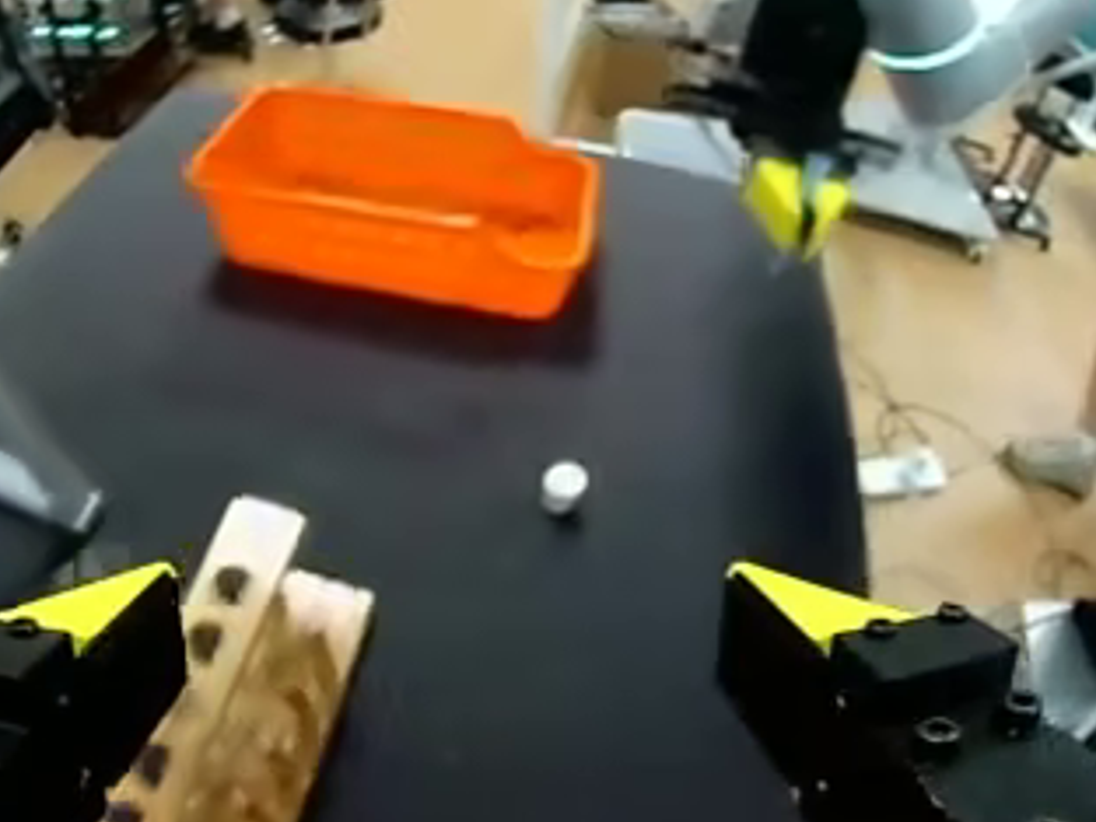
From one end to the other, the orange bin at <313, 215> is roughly 324 mm.
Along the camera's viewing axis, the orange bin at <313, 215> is 509 mm out.
